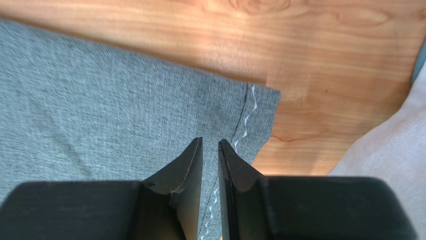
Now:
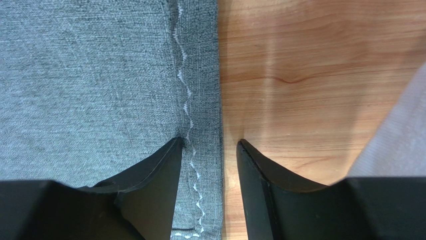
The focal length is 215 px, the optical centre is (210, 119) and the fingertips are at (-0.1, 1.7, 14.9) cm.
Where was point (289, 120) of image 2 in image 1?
[280, 164]
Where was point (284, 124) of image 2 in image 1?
[277, 166]
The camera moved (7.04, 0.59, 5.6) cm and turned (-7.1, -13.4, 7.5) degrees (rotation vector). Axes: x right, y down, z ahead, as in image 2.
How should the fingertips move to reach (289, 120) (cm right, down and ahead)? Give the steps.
Match in image 1: (280, 164)
Lens distortion: small
Corrected for the turn = (280, 164) rotated by (7.1, 13.4, -7.5) degrees = (344, 126)
Shift in x = 344 - 289 = 55 px
Pixels from centre = 344 - 210 = 134 px
Depth = (focal length * move right - pixels from centre * move ahead) / shift = (215 * 7.04 - 134 * 5.6) / 55 = (1513.6 - 750.4) / 55 = 763.2 / 55 = 13.9 cm
Right of the camera = (x - centre x) * depth / focal length = (289 - 210) * 13.9 / 215 = 5.1 cm
Down from the camera = (y - centre y) * depth / focal length = (120 - 119) * 13.9 / 215 = 0.1 cm
Offset = (right, down, depth) - fingertips = (5.1, 0.1, 13.9) - (-0.1, 1.7, 14.9) = (5.2, -1.6, -1.0) cm
Between the fingers? no
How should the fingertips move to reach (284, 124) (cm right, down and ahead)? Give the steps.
Match in image 1: (277, 166)
Lens distortion: small
Corrected for the turn = (277, 166) rotated by (7.1, 13.4, -7.5) degrees = (340, 129)
Shift in x = 340 - 284 = 56 px
Pixels from centre = 340 - 210 = 130 px
Depth = (focal length * move right - pixels from centre * move ahead) / shift = (215 * 7.04 - 130 * 5.6) / 56 = (1513.6 - 728) / 56 = 785.6 / 56 = 14.0 cm
Right of the camera = (x - centre x) * depth / focal length = (284 - 210) * 14.0 / 215 = 4.8 cm
Down from the camera = (y - centre y) * depth / focal length = (124 - 119) * 14.0 / 215 = 0.3 cm
Offset = (right, down, depth) - fingertips = (4.8, 0.3, 14.0) - (-0.1, 1.7, 14.9) = (4.9, -1.4, -0.9) cm
Between the fingers? maybe
